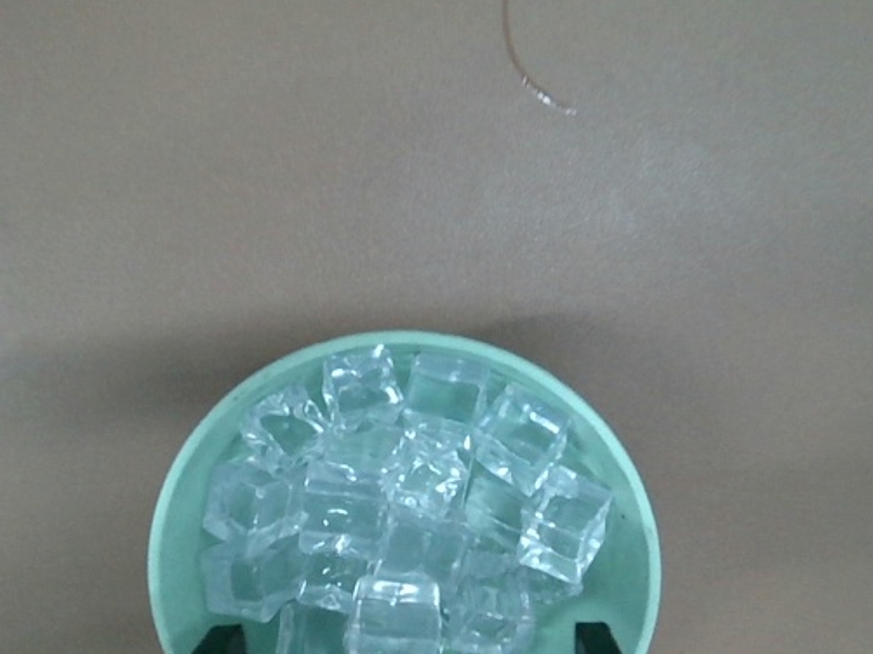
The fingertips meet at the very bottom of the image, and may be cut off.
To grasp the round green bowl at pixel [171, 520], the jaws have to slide left.
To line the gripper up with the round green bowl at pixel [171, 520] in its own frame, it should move 6.5 cm left and 2.6 cm up.
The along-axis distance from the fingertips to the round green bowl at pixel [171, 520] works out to 1.9 cm.
